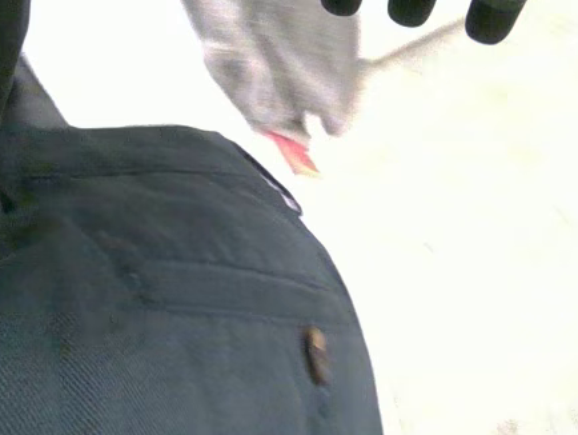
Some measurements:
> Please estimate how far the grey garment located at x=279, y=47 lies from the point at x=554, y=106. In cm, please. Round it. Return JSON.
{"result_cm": 42}
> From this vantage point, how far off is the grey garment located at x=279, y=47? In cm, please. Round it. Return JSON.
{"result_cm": 48}
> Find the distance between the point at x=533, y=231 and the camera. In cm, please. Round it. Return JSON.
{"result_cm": 65}
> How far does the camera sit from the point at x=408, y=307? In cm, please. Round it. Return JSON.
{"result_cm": 68}
